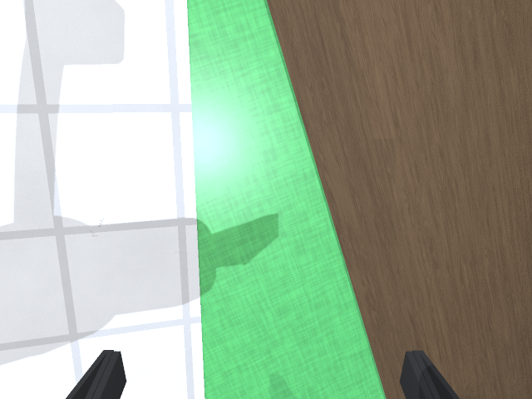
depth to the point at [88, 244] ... 18.5 cm
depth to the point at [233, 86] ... 18.6 cm
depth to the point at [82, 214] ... 18.1 cm
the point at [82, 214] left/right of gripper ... left
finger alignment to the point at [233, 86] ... left: 1.4 cm; up: 6.2 cm
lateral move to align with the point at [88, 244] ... left: 8.3 cm
